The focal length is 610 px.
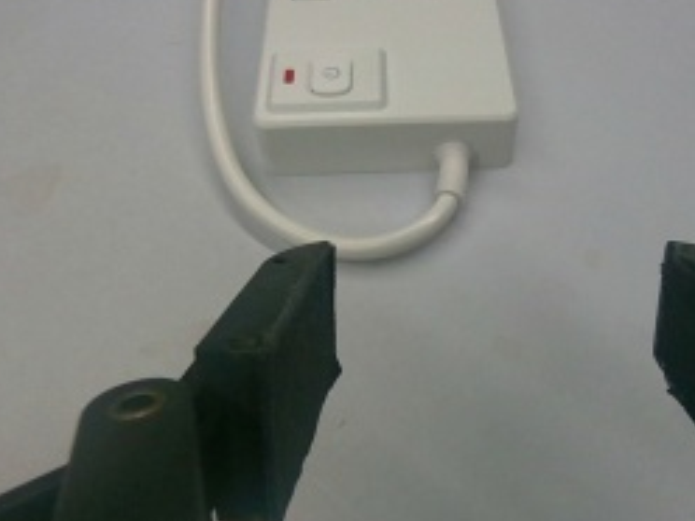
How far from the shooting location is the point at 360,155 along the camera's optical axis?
20.6 centimetres

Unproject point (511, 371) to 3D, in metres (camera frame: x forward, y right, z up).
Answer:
(0.170, 0.047, -0.032)

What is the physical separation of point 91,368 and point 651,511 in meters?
0.157

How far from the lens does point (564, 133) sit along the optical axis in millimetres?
215

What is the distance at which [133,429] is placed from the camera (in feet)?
0.221

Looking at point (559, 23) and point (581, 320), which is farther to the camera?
point (559, 23)

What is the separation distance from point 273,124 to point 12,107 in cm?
11.2

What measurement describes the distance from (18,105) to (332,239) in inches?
5.48

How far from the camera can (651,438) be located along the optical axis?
155 mm

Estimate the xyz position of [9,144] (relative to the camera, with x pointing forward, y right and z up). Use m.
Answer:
(0.236, -0.118, 0.042)

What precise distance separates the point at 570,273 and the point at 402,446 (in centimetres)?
7.5

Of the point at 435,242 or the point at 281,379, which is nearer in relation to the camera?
the point at 281,379

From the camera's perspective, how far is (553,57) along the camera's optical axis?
23.6 cm

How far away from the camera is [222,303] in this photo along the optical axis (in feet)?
0.629

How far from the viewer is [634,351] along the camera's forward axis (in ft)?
0.552

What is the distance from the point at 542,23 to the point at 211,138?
14.5cm

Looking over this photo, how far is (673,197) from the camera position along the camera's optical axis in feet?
0.638

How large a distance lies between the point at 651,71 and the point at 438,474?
0.586ft

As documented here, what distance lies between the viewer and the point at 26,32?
0.270 metres

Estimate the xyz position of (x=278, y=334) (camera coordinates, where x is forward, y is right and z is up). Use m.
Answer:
(0.076, -0.008, -0.009)

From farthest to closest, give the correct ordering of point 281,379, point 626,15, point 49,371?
point 626,15
point 49,371
point 281,379

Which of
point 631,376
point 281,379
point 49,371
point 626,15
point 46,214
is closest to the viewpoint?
point 281,379

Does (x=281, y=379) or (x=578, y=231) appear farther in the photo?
(x=578, y=231)
